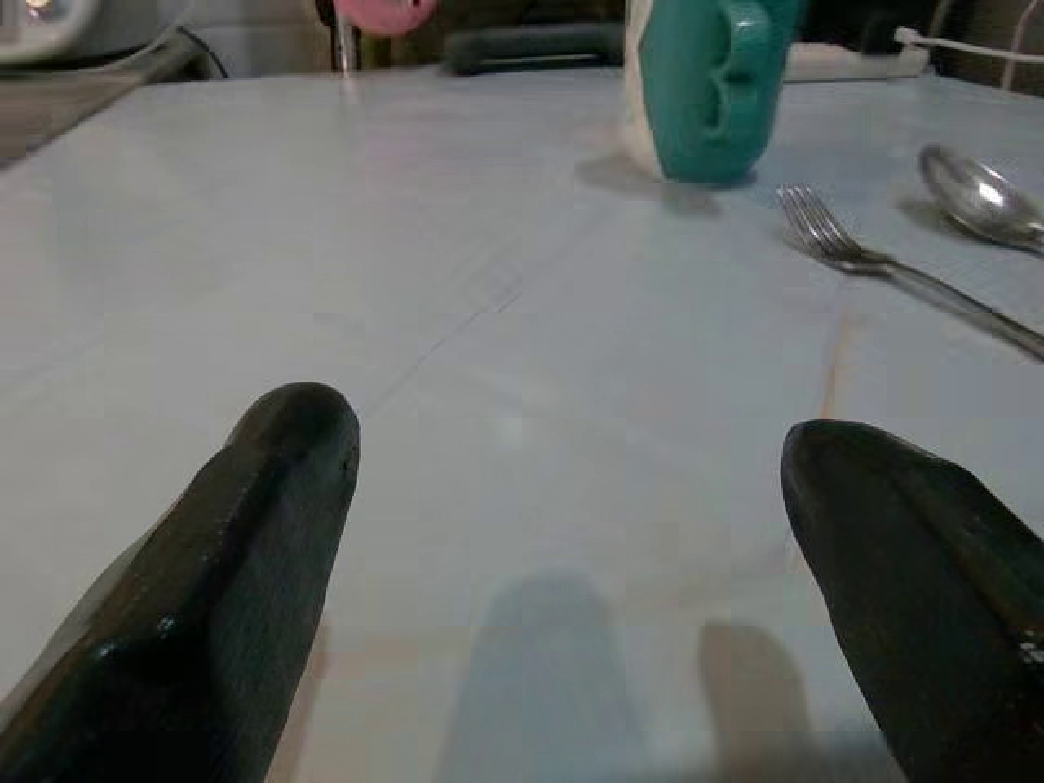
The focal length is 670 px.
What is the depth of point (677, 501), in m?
0.150
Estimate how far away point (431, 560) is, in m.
0.136
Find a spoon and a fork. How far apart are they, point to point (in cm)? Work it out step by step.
Spoon: pixel (973, 194), depth ≈ 27.8 cm
Fork: pixel (824, 237), depth ≈ 26.8 cm
Gap across the image ≈ 7.0 cm
Depth gap = 27.8 − 26.8 = 1.0 cm
Distance = √(gap across the image² + depth gap²) = √(7.0² + 1.0²) = 7.1 cm
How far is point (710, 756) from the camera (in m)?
0.104
